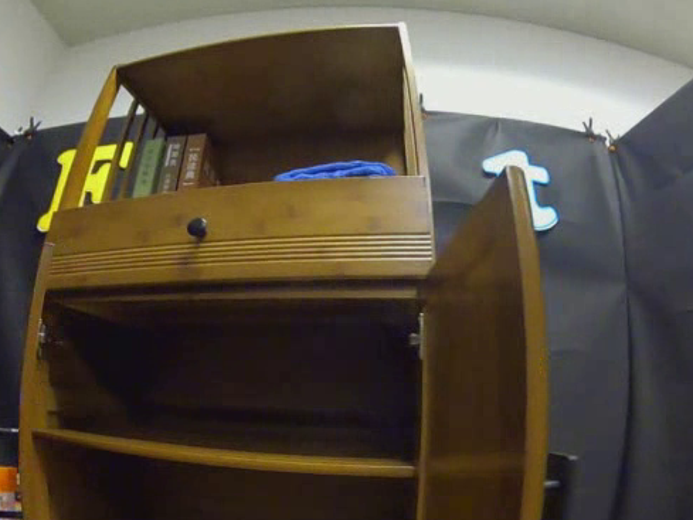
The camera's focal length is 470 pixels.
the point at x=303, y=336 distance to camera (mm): 865
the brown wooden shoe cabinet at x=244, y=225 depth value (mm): 555
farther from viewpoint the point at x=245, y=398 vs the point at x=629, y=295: point at x=629, y=295
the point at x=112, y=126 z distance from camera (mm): 1231
